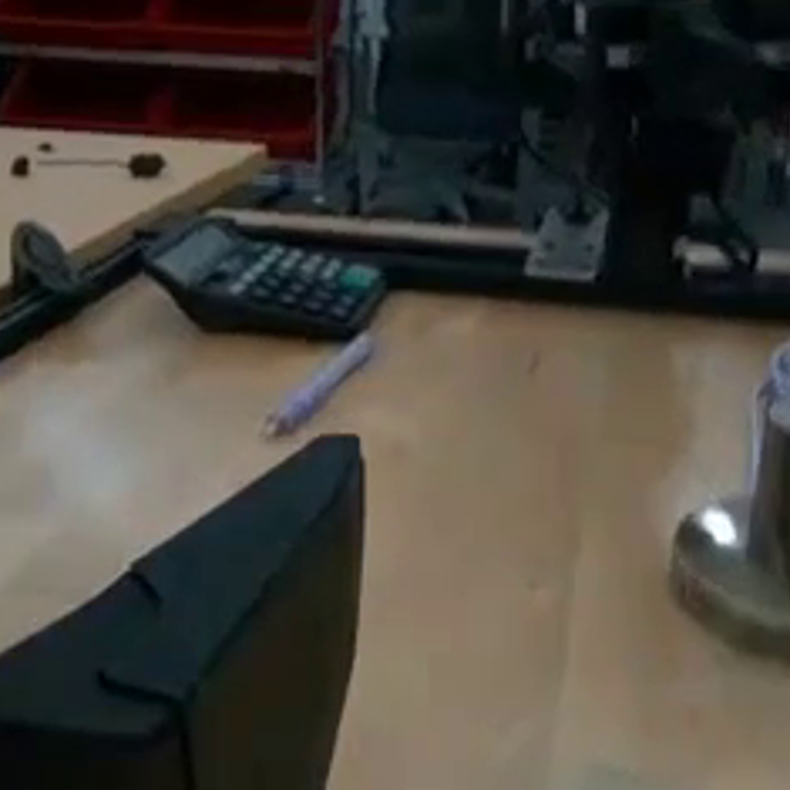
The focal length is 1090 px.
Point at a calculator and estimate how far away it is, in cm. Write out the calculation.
Pixel: (247, 284)
Opposite edges: (146, 253), (367, 322)
Apparent span = √((367 − 146)² + (322 − 253)²) = 232 px
Physical span ≈ 15.4 cm
Distance from the camera = focal length × physical span / apparent span = 1090 × 15.4 / 232 = 72.4 cm
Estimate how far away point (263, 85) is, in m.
3.361
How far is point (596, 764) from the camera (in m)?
0.339
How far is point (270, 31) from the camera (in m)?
3.248
